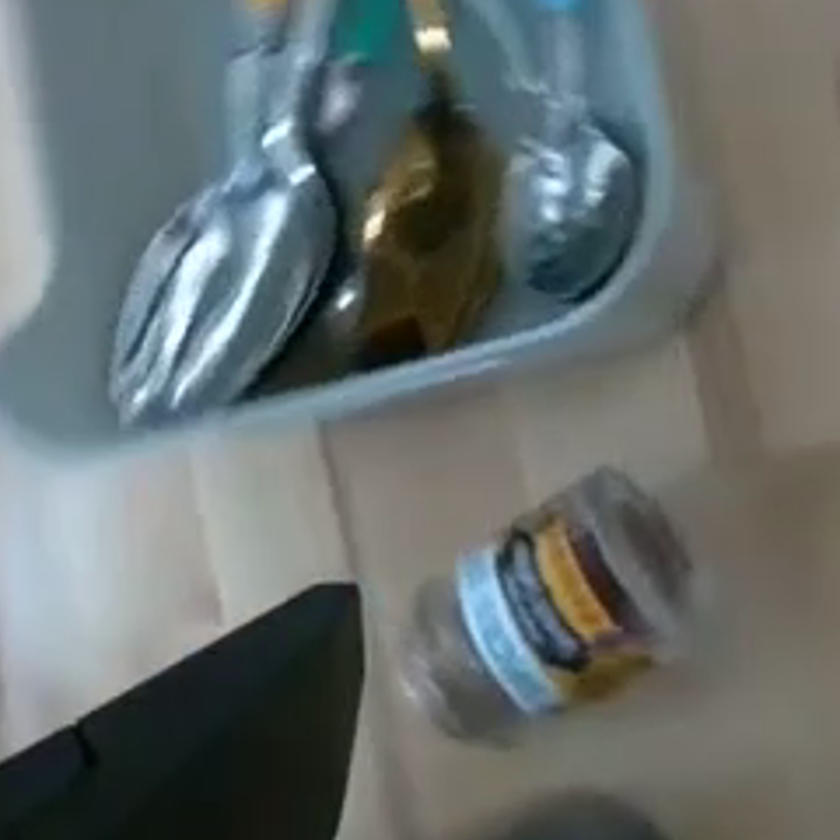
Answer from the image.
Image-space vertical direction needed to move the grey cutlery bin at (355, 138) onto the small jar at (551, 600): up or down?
down
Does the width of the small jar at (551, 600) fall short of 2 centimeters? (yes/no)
no
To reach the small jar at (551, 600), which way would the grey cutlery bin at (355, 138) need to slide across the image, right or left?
right
